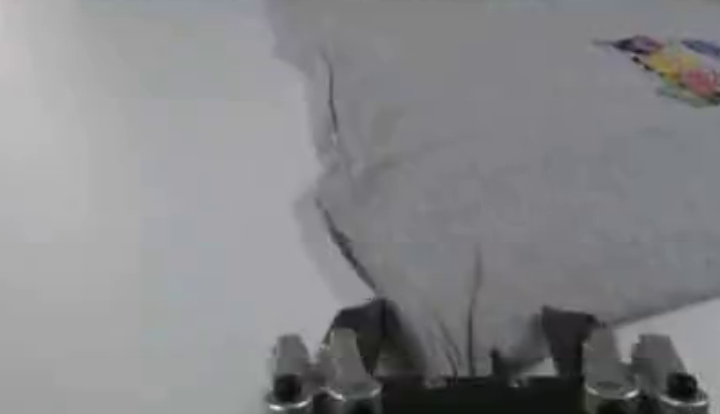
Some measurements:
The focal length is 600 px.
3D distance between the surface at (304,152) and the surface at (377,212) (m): 0.069
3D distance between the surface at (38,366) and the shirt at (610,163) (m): 0.290
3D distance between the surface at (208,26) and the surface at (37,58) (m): 0.126
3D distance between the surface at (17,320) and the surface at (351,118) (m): 0.203
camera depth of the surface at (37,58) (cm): 43.0
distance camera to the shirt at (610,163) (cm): 33.3
